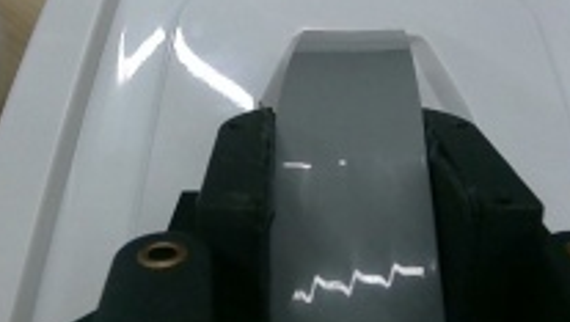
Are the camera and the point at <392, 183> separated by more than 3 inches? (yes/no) yes
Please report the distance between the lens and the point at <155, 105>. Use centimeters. 17.8 centimeters
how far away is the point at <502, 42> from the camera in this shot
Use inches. 7.3 inches
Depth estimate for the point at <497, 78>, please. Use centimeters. 18.0 centimeters
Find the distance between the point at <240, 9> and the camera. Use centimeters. 19.2 centimeters
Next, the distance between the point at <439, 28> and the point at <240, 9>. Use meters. 0.064 meters
